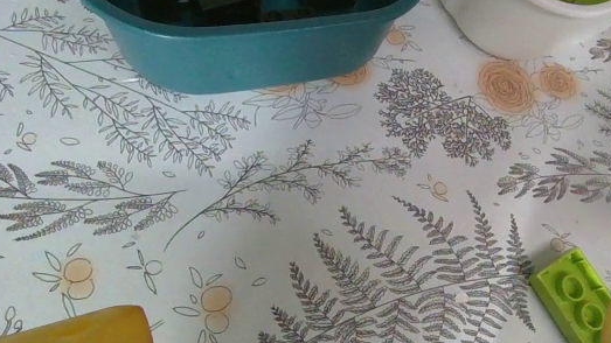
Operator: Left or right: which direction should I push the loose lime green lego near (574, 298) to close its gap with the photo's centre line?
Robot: left
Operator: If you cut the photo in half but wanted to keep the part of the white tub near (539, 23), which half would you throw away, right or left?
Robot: left
